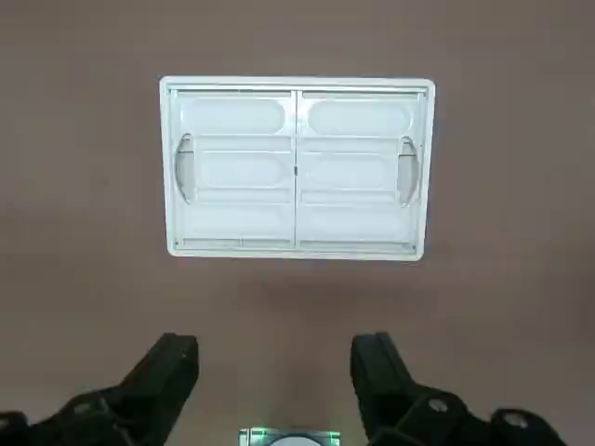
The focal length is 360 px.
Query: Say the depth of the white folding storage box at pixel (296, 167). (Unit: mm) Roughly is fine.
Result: 573
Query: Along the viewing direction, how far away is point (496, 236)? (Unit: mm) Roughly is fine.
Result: 610
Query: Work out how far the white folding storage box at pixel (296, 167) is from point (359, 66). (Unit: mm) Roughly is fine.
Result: 190
